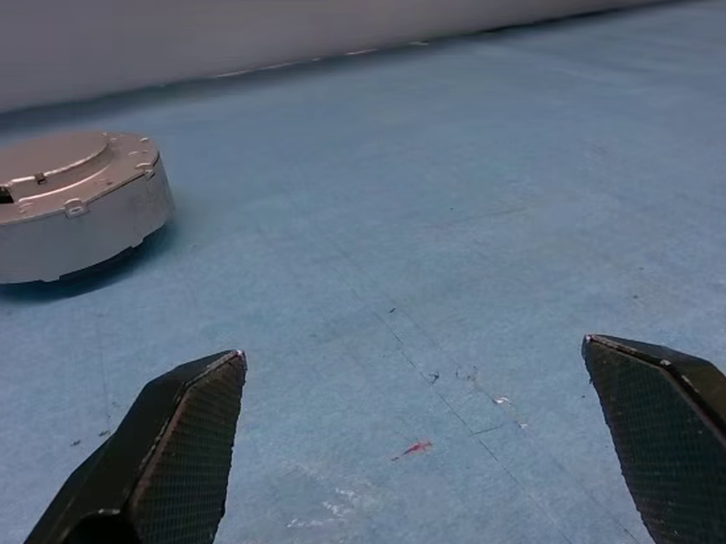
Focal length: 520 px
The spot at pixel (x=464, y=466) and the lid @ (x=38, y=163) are 236 millimeters apart.
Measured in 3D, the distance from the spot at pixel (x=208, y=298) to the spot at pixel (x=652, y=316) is 196 millimeters.
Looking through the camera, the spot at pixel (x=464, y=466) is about 165 millimeters away.
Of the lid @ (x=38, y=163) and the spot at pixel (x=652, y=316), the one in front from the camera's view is the spot at pixel (x=652, y=316).
